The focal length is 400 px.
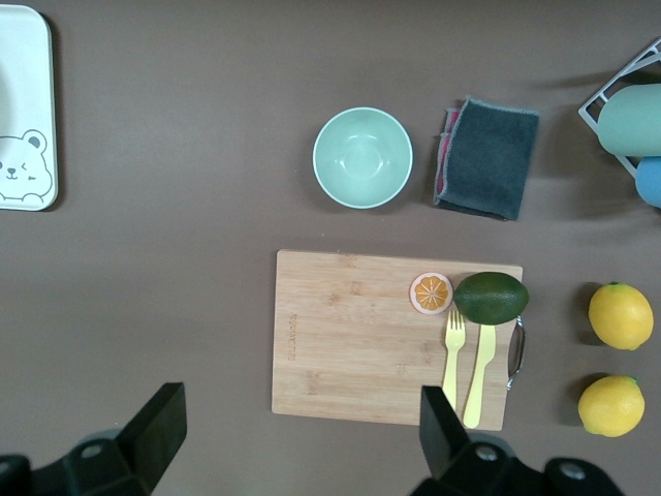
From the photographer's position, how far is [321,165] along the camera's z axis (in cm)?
50.0

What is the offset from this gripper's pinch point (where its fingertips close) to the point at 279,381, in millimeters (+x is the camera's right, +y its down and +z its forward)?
(-66, 128, 404)

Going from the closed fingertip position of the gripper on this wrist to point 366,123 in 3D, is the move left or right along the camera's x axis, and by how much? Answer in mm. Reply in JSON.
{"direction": "right", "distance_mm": 52}

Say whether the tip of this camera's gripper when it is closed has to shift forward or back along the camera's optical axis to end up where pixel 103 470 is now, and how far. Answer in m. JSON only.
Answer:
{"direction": "back", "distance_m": 0.066}

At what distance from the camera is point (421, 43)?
0.509 metres

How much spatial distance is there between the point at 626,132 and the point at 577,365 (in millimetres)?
314

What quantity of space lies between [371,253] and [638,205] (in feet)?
1.171

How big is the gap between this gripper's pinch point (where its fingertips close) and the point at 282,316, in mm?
395

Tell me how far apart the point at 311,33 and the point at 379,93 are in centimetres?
11.7

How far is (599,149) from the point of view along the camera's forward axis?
514 mm

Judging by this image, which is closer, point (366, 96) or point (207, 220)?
point (366, 96)

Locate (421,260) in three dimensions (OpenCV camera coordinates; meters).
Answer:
(0.118, 0.015, 0.533)

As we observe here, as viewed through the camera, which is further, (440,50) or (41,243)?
(41,243)

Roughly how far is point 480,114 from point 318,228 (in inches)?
10.04

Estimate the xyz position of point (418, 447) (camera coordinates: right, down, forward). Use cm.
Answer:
(12.5, 29.0, 58.1)

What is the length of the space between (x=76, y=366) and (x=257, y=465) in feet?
1.019

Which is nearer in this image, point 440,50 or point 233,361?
point 440,50

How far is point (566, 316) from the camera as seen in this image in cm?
54.5

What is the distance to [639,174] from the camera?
46.5 centimetres

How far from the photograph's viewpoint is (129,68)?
0.533 m

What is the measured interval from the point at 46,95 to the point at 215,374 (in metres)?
0.451

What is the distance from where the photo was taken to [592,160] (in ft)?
1.693

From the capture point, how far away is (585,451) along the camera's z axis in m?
0.569

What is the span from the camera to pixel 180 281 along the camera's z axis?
56.9 cm

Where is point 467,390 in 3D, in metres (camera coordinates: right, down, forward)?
(0.186, 0.194, 0.551)
